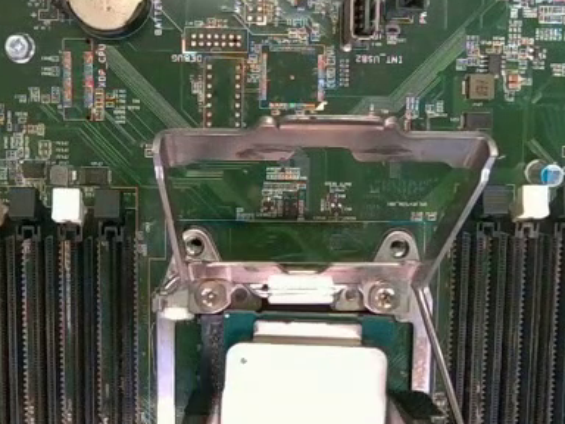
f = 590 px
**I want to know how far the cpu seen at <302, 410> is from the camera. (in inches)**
Approximately 6.0 in

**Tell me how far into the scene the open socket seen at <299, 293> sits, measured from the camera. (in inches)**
Approximately 6.2 in

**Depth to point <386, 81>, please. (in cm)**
Approximately 16.0 cm

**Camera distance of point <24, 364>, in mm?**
Approximately 160 mm

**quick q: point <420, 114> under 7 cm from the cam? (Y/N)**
N

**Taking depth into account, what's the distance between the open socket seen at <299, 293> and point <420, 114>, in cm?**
Approximately 5.9 cm

